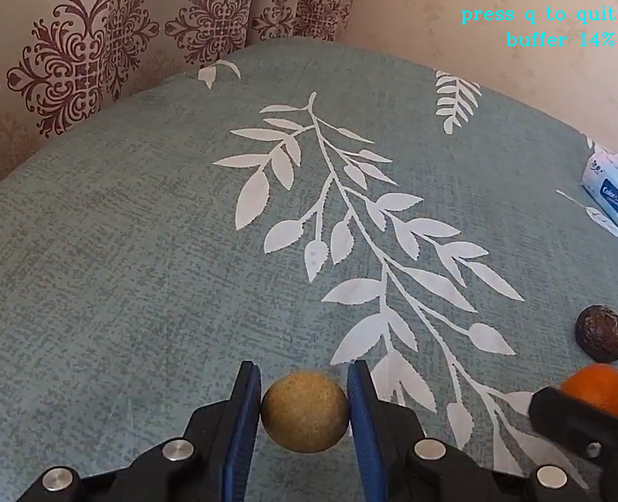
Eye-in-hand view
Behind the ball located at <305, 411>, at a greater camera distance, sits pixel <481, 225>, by 6 inches.
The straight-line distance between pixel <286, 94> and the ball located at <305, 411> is 13 inches.
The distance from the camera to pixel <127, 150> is 9 inches.
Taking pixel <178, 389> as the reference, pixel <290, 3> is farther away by 16 inches.
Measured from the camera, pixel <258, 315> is 7 inches away.
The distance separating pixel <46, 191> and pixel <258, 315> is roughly 5 inches.
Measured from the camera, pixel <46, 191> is 7 inches away.
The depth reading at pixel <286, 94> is 14 inches.
